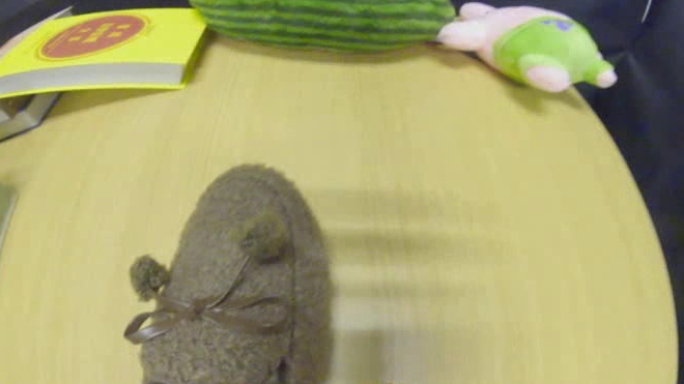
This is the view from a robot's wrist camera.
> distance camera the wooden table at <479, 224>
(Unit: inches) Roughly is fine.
9 in, roughly.
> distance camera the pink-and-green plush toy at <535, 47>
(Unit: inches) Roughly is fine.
11 in, roughly.
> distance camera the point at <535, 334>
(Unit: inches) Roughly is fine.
8 in, roughly.
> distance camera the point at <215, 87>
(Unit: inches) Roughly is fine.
12 in, roughly.
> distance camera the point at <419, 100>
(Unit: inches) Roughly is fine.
12 in, roughly.
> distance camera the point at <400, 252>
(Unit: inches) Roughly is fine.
9 in, roughly.
